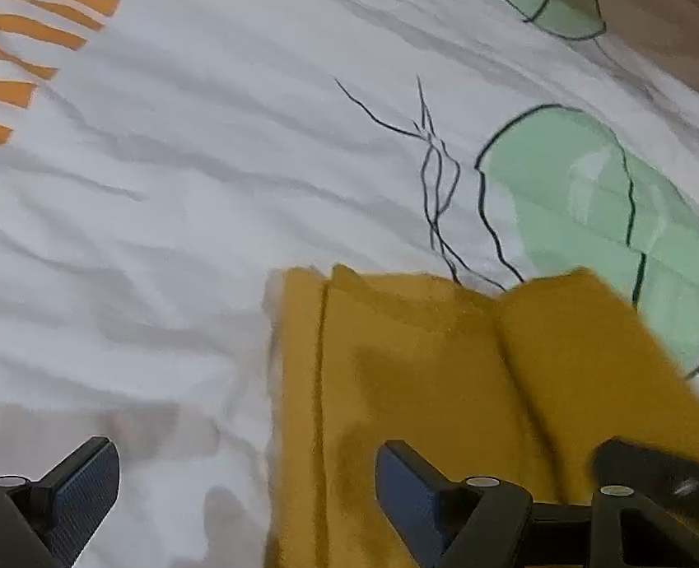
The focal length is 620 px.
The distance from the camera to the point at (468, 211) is 39 centimetres.
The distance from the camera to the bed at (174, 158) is 29 centimetres.
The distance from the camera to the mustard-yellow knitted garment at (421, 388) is 27 centimetres.
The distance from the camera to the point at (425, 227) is 36 centimetres.
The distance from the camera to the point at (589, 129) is 47 centimetres.
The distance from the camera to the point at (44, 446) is 19 centimetres.
